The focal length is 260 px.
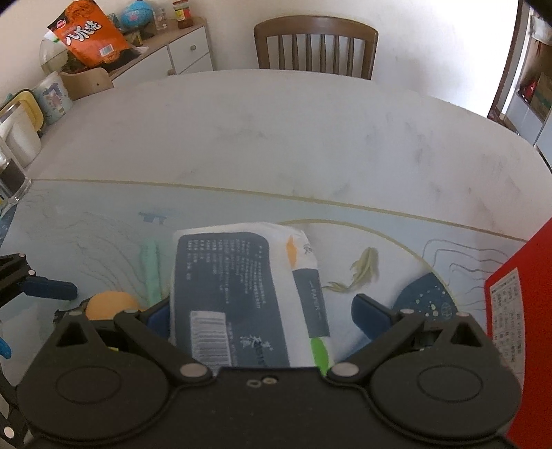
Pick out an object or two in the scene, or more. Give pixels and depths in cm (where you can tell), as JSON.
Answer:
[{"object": "orange bag", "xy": [90, 35]}, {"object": "wooden chair", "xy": [316, 25], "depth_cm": 67.2}, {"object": "red box", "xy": [518, 311]}]

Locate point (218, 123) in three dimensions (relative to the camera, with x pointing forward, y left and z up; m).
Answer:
(0.303, 0.066, 0.146)

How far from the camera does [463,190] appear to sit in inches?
8.69

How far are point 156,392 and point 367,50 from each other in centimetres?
104.2

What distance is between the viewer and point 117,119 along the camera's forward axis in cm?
35.8

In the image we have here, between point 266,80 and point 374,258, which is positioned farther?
point 266,80

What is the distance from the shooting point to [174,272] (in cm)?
13.6

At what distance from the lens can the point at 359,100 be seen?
32.0cm

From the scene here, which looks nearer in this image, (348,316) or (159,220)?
(348,316)

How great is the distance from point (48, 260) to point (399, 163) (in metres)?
0.404

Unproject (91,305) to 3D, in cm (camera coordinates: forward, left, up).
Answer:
(13.3, 11.5, -4.3)

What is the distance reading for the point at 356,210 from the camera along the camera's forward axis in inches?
8.44

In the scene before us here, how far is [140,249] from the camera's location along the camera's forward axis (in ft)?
0.684

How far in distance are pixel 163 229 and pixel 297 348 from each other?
15.8cm

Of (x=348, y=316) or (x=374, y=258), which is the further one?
(x=374, y=258)

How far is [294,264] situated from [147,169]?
8.46 inches

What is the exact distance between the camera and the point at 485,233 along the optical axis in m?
0.190

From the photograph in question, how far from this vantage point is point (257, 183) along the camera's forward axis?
239mm
